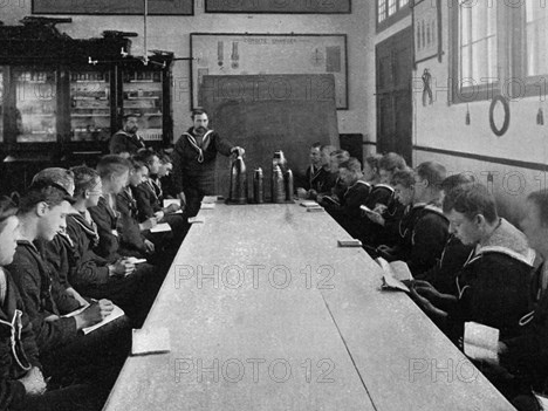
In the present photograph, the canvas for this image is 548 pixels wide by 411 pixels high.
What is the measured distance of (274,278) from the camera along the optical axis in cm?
238

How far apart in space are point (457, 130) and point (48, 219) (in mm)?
3513

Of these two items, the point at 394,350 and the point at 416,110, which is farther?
the point at 416,110

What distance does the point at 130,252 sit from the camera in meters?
4.02

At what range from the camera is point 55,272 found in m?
2.73

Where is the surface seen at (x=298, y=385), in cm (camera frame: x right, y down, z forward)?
(5, 36, 139)

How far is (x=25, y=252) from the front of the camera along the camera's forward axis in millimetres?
2305

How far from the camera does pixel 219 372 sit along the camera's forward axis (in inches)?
58.2

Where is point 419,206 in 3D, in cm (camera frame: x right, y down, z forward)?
(78, 1, 371)

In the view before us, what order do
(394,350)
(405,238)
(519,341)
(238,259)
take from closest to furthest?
1. (394,350)
2. (519,341)
3. (238,259)
4. (405,238)

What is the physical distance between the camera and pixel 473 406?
1274mm

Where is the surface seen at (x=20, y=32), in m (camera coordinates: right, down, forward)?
(-2.83, -1.93, 7.85)

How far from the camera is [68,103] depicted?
26.7 ft

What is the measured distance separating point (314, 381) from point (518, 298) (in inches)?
41.7

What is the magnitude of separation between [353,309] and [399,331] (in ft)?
0.78

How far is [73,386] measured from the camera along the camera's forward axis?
1.87m

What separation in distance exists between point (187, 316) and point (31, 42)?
22.4ft

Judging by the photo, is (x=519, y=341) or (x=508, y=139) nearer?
(x=519, y=341)

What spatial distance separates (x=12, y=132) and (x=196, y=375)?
7276 mm

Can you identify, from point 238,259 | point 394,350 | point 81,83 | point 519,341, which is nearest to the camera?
point 394,350

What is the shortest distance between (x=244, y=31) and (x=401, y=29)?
2413mm

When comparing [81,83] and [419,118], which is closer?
[419,118]

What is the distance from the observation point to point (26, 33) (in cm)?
786
